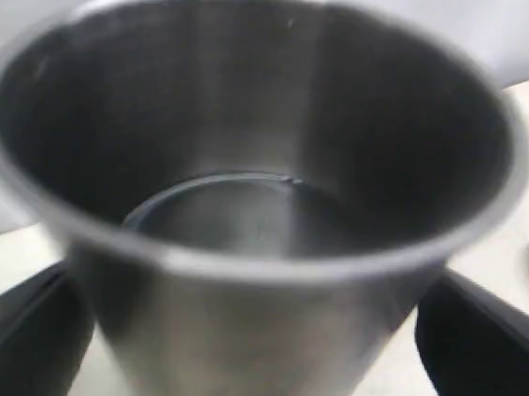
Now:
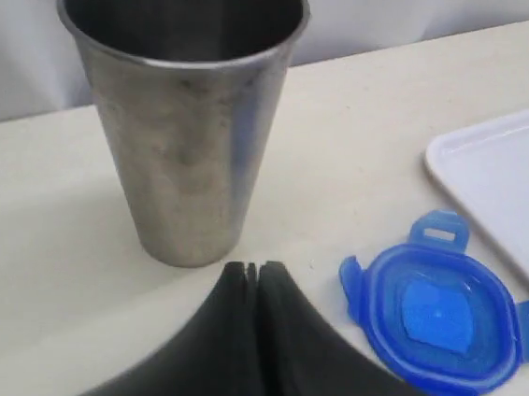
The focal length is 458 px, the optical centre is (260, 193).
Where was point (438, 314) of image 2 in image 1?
out of view
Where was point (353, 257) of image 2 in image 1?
out of view
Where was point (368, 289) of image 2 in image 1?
out of view
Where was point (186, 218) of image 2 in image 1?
out of view
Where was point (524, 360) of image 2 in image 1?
out of view
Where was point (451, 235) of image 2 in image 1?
out of view
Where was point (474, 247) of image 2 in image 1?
out of view
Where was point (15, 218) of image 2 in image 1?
out of view
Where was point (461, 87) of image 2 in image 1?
out of view
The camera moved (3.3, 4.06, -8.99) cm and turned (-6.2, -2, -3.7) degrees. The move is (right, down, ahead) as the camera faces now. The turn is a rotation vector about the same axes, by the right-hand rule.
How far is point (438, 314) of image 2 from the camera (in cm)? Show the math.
Match in image 1: out of view, so can't triangulate
Depth by eye ≈ 24.8 cm
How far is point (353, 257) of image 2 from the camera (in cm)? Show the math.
Match in image 1: out of view, so can't triangulate
Depth by eye ≈ 25.3 cm
